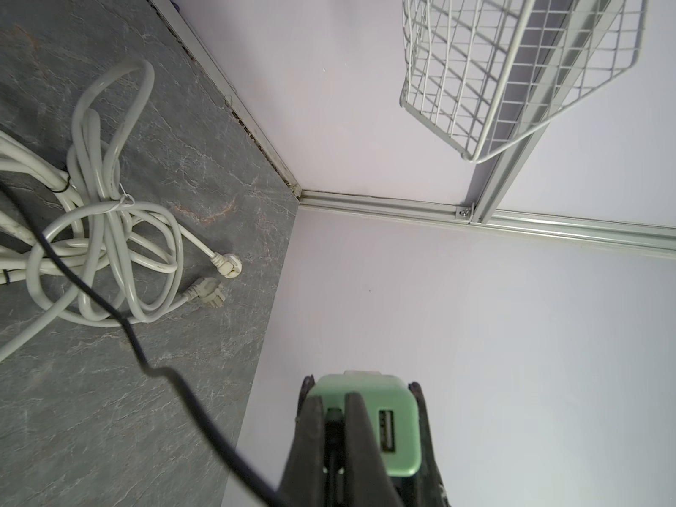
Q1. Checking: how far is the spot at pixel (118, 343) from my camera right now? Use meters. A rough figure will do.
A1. 0.28 meters

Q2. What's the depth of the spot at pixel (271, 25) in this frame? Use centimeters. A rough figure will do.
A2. 31 centimeters

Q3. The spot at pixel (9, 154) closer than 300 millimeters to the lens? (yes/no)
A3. yes

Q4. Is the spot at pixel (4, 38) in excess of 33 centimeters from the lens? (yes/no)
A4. no

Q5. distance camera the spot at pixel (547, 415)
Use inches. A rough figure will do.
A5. 21 inches

